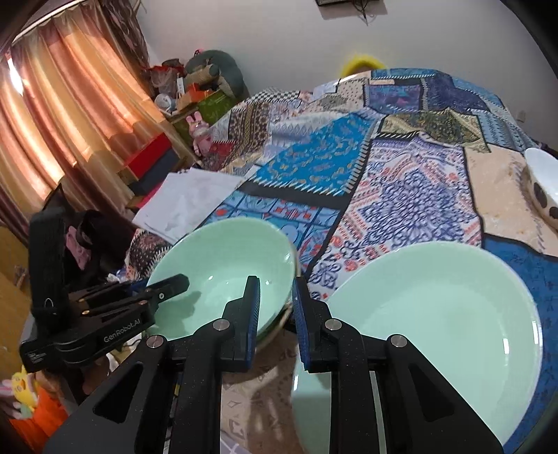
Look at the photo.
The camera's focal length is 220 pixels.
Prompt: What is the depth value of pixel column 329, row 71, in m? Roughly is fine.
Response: 1.12 m

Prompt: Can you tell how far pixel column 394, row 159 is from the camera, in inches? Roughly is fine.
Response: 10 in

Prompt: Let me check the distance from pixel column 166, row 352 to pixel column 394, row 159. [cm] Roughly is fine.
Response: 33 cm

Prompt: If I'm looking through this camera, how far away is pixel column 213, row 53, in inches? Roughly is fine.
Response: 46 in

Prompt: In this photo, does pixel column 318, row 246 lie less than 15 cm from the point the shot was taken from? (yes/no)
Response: no

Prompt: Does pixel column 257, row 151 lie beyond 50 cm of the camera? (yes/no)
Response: yes

